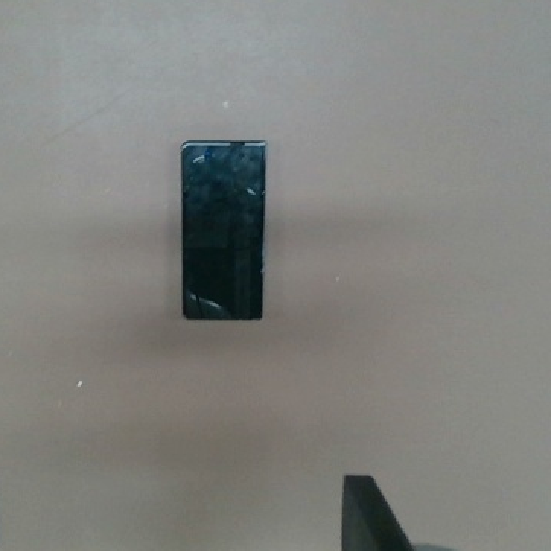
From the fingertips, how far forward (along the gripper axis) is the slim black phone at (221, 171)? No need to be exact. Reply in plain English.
Counting only the direction the gripper points, the slim black phone at (221, 171) is ahead of the jaw tips by 14 in.
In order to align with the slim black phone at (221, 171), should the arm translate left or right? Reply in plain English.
The lateral correction needed for the slim black phone at (221, 171) is to the right.
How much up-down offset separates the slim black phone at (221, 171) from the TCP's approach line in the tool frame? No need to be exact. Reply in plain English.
In the tool frame, the up-or-down offset from the tool line to the slim black phone at (221, 171) is 4 in up.
